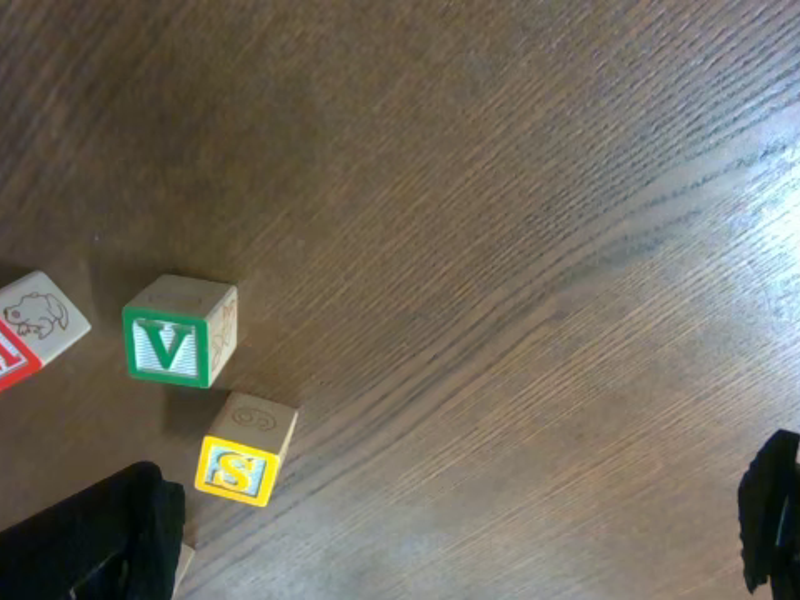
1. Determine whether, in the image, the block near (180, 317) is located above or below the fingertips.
The block near (180, 317) appears above the fingertips in the image.
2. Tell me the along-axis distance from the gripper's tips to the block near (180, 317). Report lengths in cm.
Approx. 9.5 cm.
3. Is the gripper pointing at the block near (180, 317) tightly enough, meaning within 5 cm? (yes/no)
No.
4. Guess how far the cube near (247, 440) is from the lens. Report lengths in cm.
Estimated at 21.4 cm.
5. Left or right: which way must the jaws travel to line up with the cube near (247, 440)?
Looks like left.
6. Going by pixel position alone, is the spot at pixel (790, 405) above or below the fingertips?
The spot at pixel (790, 405) appears above the fingertips in the 2D image.
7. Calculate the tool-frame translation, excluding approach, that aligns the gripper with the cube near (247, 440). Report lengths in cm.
Shift 7.4 cm left and 6.9 cm down.
